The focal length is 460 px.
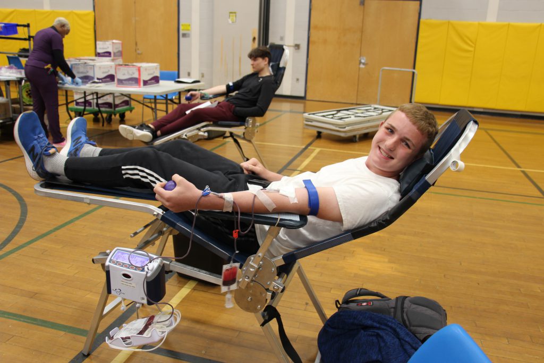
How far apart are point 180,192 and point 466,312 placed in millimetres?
1575

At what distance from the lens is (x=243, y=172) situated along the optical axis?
6.69 ft

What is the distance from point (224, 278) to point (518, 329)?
1.43m

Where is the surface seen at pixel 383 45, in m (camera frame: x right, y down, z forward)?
(2.25, -2.75, 9.30)

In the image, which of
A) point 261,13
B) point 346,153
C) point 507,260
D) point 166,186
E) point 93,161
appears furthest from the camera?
point 261,13

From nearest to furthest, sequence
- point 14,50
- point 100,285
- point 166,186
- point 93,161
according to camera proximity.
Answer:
point 166,186, point 93,161, point 100,285, point 14,50

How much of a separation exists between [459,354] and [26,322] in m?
1.93

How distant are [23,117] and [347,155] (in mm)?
3945

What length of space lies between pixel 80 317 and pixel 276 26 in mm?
8725

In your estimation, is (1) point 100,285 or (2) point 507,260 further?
(2) point 507,260

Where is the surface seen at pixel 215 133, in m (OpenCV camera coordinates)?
(-0.76, -0.64, 6.21)

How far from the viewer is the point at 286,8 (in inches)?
381

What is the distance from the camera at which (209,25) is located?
33.2ft

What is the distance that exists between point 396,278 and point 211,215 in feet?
4.47

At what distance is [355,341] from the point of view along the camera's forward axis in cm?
168

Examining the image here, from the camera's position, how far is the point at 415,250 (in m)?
2.91

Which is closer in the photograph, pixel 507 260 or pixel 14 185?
pixel 507 260

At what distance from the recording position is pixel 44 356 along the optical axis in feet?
5.86

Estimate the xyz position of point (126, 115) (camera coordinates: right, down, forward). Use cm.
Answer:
(-238, -108, 751)

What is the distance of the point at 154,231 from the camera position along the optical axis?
6.44 ft

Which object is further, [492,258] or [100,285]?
[492,258]

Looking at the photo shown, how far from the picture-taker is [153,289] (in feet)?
5.19

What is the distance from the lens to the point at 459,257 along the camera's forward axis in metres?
2.83
